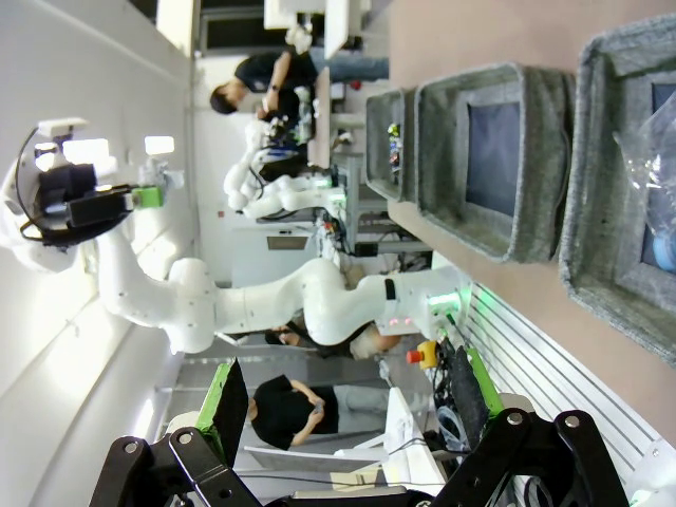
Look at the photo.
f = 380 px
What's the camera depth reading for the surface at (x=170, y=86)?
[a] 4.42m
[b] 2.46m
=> [a]
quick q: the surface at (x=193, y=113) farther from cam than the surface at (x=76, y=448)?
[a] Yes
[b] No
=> [a]
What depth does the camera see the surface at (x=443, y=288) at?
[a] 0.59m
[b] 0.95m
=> [b]
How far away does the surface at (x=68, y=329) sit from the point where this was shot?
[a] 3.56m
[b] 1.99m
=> [b]
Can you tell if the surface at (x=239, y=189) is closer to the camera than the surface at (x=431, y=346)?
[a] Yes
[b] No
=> [b]
